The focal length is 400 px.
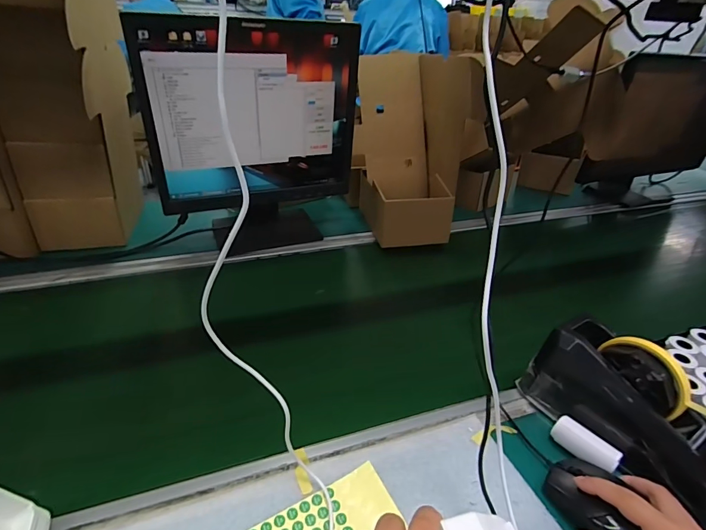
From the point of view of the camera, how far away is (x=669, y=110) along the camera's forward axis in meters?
0.993

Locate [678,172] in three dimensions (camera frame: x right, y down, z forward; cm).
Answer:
(97.1, -27.5, 118.7)

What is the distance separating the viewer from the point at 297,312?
34.76 inches

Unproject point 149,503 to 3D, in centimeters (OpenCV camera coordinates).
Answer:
(-18.9, 22.1, 37.0)

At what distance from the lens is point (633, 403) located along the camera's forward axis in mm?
393

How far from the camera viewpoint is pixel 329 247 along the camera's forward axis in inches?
31.46

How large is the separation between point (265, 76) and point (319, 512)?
62.9 centimetres

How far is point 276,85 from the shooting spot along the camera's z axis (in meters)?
0.679

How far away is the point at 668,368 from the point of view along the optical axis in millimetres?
380

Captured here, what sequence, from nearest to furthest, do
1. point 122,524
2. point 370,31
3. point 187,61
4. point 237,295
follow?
1. point 122,524
2. point 187,61
3. point 237,295
4. point 370,31

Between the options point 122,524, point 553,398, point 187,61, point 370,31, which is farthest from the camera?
point 370,31

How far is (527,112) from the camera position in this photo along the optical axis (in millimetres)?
919

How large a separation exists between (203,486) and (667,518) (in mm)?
399

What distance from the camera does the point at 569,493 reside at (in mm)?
370

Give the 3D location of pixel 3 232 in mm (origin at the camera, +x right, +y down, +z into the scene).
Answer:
(-570, -53, 649)

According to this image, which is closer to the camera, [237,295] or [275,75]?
[275,75]

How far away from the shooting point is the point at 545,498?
378 mm

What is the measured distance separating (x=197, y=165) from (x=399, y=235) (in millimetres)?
390

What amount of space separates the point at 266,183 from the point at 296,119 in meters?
0.134

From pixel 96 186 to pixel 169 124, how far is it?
0.177 m

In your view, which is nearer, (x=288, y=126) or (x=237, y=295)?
(x=288, y=126)

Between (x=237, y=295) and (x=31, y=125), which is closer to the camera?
(x=31, y=125)

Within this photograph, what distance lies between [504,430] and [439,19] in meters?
1.720
